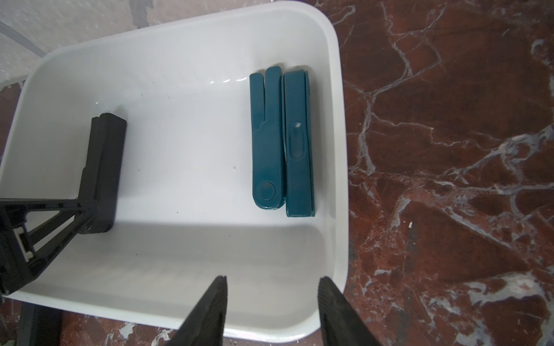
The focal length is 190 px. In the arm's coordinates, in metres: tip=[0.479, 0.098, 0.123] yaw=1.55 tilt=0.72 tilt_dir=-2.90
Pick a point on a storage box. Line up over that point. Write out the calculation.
Storage box: pixel (338, 125)
Going straight down, the gripper lands at: (294, 253)
Offset right in the image ≈ 0.040 m
Offset up in the image ≈ 0.092 m
Image right, in the arm's axes = (cos(yaw), sin(yaw)) = (cos(1.55), sin(1.55)) = (0.021, 1.000)
Image up, in the arm's axes = (-sin(yaw), cos(yaw)) = (-1.000, 0.021)
Move = offset right · image right + offset up · image up = 0.040 · (0.021, 1.000) + 0.092 · (-1.000, 0.021) = (-0.091, 0.042) m
New position = tip + move = (0.479, 0.098) + (-0.091, 0.042) = (0.388, 0.140) m
Distance to move = √((-0.091)² + 0.042²) = 0.100 m
Already lined up (within 0.02 m)? 0.100 ≥ 0.02, so no
